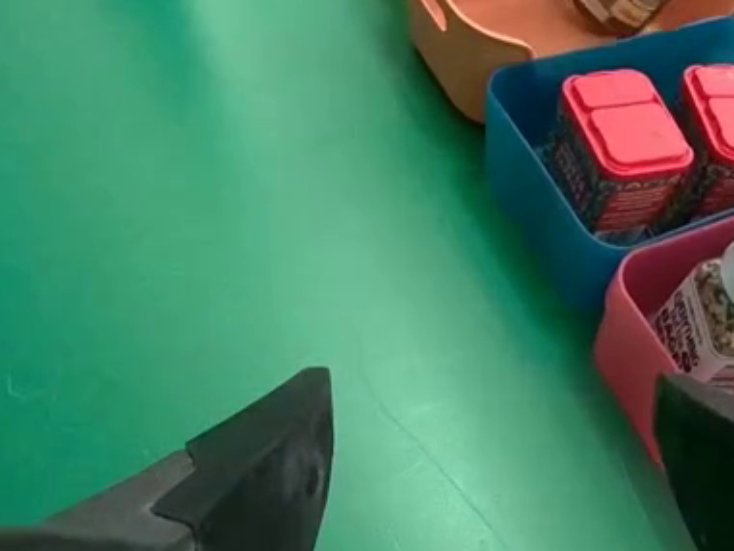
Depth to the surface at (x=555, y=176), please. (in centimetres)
About 33.3 centimetres.
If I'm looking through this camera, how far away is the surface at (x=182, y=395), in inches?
Around 11.9 inches.
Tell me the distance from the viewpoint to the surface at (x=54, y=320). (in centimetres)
Somewhere near 32.6 centimetres.
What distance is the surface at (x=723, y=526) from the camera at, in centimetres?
It's roughly 7.8 centimetres from the lens.
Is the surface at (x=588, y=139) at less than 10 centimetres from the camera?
no
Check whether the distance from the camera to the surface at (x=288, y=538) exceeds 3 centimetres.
yes
